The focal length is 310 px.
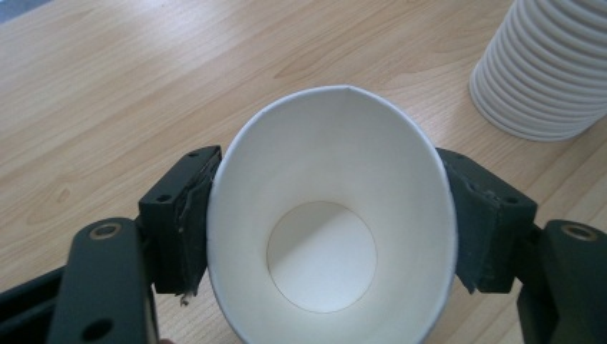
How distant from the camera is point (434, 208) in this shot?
0.091 meters

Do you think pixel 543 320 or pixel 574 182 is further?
pixel 574 182

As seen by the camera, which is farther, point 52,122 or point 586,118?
point 52,122

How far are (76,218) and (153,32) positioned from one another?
0.157m

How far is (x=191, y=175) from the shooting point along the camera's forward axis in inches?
3.22

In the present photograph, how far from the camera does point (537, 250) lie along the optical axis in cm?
6.6

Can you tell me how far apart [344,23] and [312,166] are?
159 millimetres

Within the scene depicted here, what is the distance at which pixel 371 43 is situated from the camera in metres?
0.228

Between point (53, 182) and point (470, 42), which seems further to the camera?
point (470, 42)

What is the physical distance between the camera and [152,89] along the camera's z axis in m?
0.225

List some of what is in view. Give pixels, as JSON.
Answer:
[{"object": "single white paper cup", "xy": [329, 215]}]

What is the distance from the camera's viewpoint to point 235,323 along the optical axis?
7.6 cm

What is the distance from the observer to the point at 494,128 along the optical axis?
0.189 metres

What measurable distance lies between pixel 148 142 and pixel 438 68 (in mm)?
203

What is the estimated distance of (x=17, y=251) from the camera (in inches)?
7.03

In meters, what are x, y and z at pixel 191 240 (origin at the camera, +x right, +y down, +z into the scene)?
(-0.028, 0.017, 0.077)

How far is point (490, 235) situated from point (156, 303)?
158 mm

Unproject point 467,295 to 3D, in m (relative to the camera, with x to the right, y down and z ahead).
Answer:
(0.080, 0.060, 0.150)
